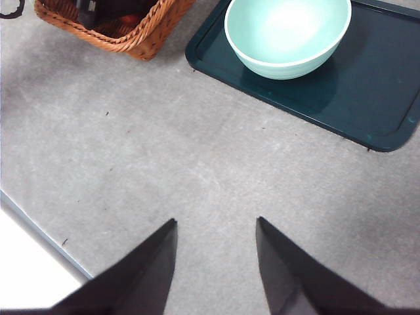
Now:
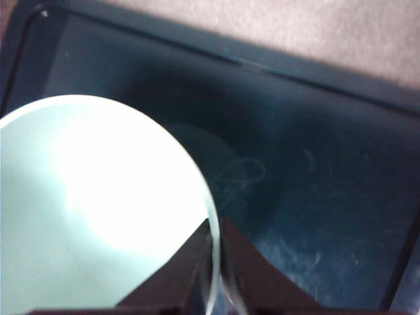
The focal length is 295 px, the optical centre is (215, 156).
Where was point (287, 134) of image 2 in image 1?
[371, 29]
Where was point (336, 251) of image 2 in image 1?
[389, 77]
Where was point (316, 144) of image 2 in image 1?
[384, 34]
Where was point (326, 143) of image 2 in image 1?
[389, 34]
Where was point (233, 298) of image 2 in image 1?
on the gripper
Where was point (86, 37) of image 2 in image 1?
out of view
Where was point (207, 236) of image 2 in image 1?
on the gripper
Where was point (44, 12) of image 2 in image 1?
out of view
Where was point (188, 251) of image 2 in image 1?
on the gripper
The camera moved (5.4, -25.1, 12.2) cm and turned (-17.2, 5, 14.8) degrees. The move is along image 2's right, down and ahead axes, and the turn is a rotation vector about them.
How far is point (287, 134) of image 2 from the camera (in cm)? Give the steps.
Same point in image 1: (371, 29)
Lens distortion: small
Without the rotation = (371, 29) rotated by (17.2, -5, -14.8) degrees = (314, -129)
Shift in y = -129 − 134 = -263 px
Pixels from centre = -129 − 156 = -285 px
Depth = (focal length × move down − pixels from centre × move ahead) ÷ shift = (295 × (-25.1) − (-285) × 12.2) ÷ (-263) = (-7404.5 − (-3477)) ÷ (-263) = -3927.5 ÷ (-263) = 14.9 cm
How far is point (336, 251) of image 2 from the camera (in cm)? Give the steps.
Same point in image 1: (389, 77)
Lens distortion: small
Without the rotation = (389, 77) rotated by (17.2, -5, -14.8) degrees = (340, -69)
Shift in y = -69 − 251 = -320 px
Pixels from centre = -69 − 156 = -225 px
Depth = (focal length × move down − pixels from centre × move ahead) ÷ shift = (295 × (-25.1) − (-225) × 12.2) ÷ (-320) = (-7404.5 − (-2745)) ÷ (-320) = -4659.5 ÷ (-320) = 14.6 cm
